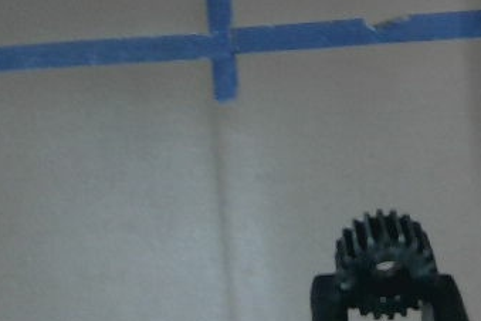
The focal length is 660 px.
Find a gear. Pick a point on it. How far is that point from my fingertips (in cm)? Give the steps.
Where the fingertips would meet: pixel (383, 316), depth ≈ 16.0 cm
Gear: pixel (383, 254), depth ≈ 14.9 cm
Ahead = object depth − fingertip depth = 14.9 − 16.0 = -1.1 cm
Right of the fingertips ≈ -0.1 cm
Down from the fingertips ≈ -1.8 cm
Straight-line distance = √(ahead² + right² + down²) = √((-1.1)² + (-0.1)² + (-1.8)²) = 2.1 cm
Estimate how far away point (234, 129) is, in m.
0.255
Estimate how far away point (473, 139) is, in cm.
24.5
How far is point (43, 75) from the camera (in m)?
0.262
